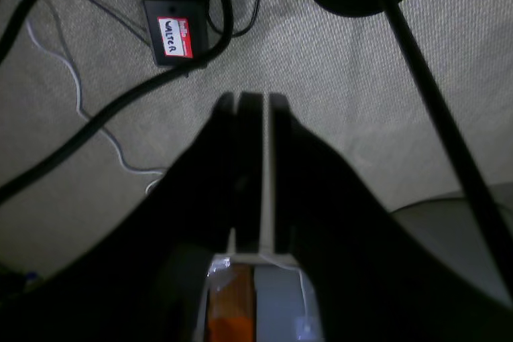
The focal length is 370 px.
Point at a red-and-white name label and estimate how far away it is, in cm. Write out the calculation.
Pixel: (173, 25)
Opposite edges: (172, 18), (178, 56)
Size in the image = √((178 - 172)² + (56 - 18)²) = 38 px
Physical size ≈ 6.4 cm
Depth = focal length × physical size / size in the image = 370 × 6.4 / 38 = 62.3 cm
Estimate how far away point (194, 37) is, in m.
0.609
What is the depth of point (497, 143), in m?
1.007
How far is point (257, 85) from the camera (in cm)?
82.9
